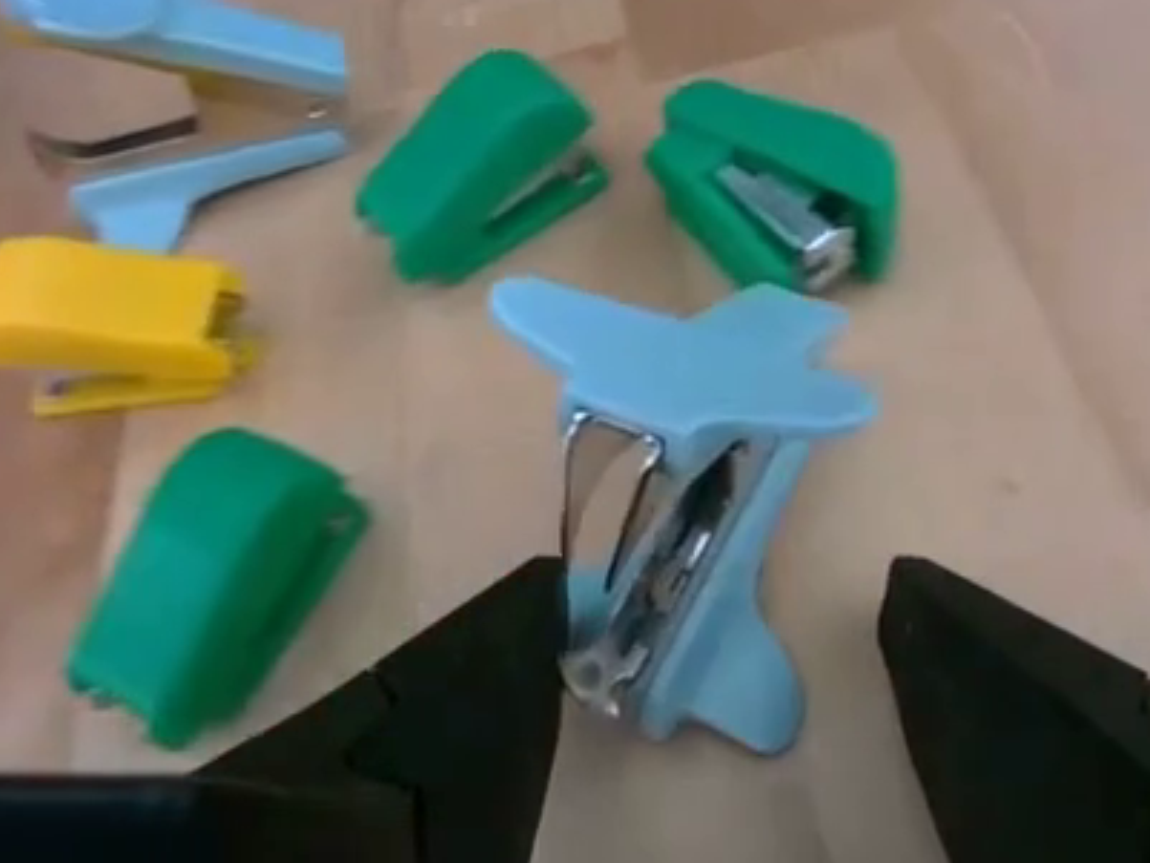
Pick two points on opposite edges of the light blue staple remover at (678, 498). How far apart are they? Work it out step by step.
Actual size ~ 4.8 cm
Endpoints: (673, 733), (683, 320)
Apparent size = sqrt((683 - 673)**2 + (733 - 320)**2) = 413 px
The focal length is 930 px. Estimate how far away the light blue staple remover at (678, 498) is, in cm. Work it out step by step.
Depth = focal length * actual size / apparent size = 930 * 4.8 / 413 = 10.8 cm
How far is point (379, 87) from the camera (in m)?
0.18
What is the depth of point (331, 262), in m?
0.16
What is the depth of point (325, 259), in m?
0.16
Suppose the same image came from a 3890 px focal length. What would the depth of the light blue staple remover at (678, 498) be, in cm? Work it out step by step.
Depth = focal length * actual size / apparent size = 3890 * 4.8 / 413 = 45.2 cm
